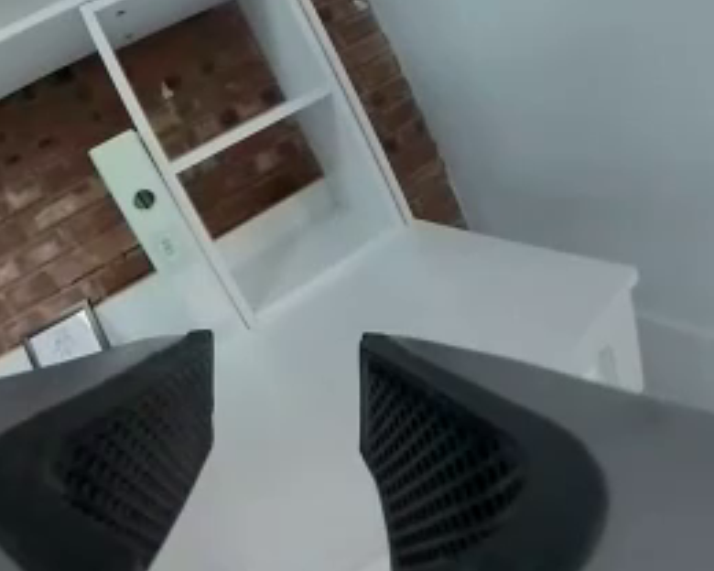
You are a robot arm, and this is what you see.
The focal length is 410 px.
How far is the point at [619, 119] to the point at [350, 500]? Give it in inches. About 25.4 in, straight-line.
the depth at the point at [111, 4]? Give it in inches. Looks like 15.3 in.
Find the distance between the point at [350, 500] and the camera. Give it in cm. The depth is 32.4 cm.
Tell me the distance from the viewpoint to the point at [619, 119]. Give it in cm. Its depth is about 58.9 cm.
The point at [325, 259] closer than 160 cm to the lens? yes
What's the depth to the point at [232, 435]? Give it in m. 0.433 m from the camera.
